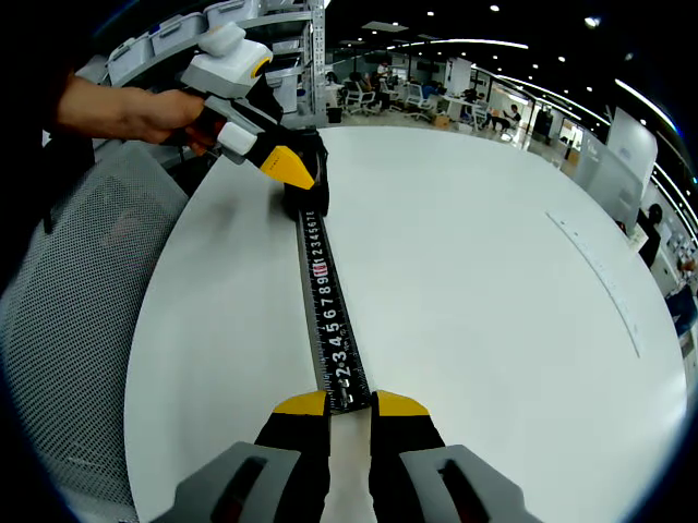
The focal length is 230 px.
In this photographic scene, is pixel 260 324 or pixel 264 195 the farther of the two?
pixel 264 195

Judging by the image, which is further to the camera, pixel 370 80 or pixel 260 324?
pixel 370 80

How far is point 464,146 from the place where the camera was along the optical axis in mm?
441

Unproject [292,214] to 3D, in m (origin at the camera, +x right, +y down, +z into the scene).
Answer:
(-0.065, -0.069, 0.240)

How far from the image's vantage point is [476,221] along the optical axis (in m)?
0.241

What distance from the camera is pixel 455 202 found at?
265 mm

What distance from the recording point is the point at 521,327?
6.07 inches

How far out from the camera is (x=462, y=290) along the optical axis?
0.586 feet

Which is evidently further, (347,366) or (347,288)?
(347,288)

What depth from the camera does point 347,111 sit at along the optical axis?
3.649 meters

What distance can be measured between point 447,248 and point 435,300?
0.064m

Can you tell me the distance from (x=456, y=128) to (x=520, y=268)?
4.575 metres

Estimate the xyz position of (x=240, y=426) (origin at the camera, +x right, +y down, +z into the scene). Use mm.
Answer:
(-70, 94, 110)

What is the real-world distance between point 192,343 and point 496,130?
5580 mm

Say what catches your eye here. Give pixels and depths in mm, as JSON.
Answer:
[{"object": "dark blade", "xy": [329, 316], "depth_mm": 149}, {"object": "case", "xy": [317, 163], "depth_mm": 203}]

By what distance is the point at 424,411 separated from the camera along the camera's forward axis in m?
0.081

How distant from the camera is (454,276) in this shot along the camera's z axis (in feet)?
0.618

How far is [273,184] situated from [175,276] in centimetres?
18.2
